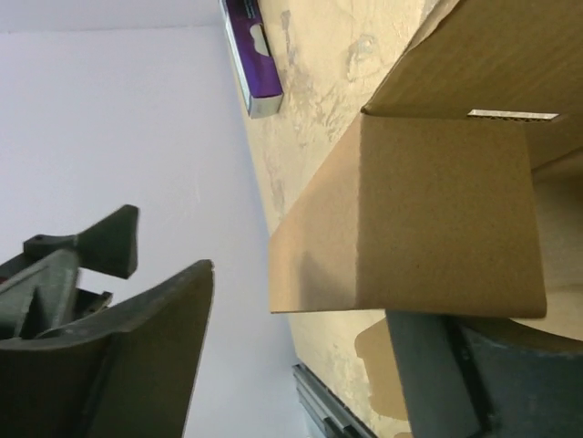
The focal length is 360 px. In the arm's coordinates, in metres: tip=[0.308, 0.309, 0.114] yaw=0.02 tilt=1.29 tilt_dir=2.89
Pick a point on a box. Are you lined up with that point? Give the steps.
Box: pixel (414, 218)
Going straight down, the gripper lands at: (295, 267)
Error right in the picture ≈ 0.052 m
Error up in the picture ≈ 0.056 m
Picture right, in the arm's axes = (cos(yaw), sin(yaw)) = (cos(0.02), sin(0.02)) = (1.000, 0.020)
Picture up, in the arm's axes = (-sin(yaw), cos(yaw)) = (-0.020, 1.000)
Move = error right × picture right + error up × picture up = 0.052 × (1.000, 0.020) + 0.056 × (-0.020, 1.000) = (0.051, 0.057) m
Goal = tip + move = (0.308, 0.309) + (0.051, 0.057) = (0.359, 0.366) m
Distance to move = √(0.051² + 0.057²) = 0.076 m
Lined up (within 0.02 m)? 0.076 ≥ 0.02, so no
